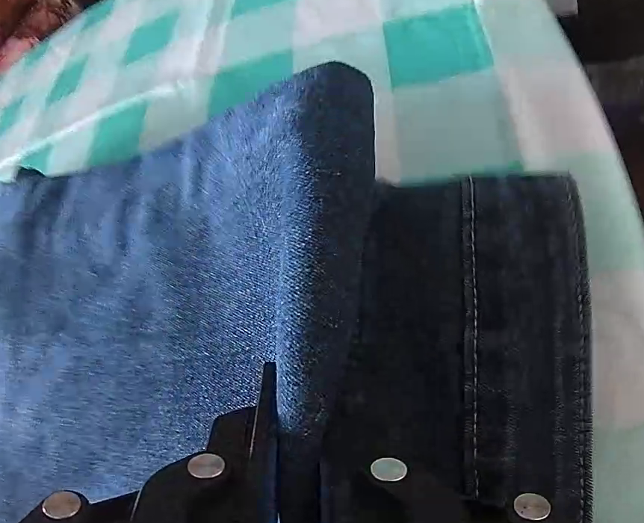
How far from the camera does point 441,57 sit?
218 mm

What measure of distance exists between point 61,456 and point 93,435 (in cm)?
2.8

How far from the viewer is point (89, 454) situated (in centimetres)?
19.3

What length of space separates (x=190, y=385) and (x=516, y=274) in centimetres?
14.0

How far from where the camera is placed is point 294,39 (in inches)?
10.47

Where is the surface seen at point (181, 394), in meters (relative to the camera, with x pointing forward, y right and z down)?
(0.188, -0.061, 0.058)

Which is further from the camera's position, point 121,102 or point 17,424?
point 121,102

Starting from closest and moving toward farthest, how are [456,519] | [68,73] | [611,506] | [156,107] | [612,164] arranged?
[456,519]
[611,506]
[612,164]
[156,107]
[68,73]

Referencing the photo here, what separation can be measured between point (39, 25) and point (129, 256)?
3.493 ft

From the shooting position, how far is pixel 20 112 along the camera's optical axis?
404 millimetres

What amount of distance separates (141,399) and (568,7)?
0.611 m

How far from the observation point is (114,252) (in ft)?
0.787

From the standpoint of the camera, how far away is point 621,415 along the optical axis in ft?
0.438

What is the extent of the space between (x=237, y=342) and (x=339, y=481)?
0.112 metres

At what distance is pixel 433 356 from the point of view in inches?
5.82

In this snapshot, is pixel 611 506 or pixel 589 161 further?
pixel 589 161

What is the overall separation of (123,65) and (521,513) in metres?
0.398

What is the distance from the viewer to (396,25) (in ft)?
0.783

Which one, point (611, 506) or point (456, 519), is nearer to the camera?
point (456, 519)

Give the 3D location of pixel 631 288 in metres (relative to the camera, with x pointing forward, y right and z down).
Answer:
(0.149, 0.120, 0.010)

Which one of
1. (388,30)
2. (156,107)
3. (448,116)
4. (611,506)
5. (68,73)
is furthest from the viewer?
(68,73)

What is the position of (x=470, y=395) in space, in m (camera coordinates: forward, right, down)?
(0.141, 0.049, 0.044)

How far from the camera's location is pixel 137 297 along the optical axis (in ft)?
0.723
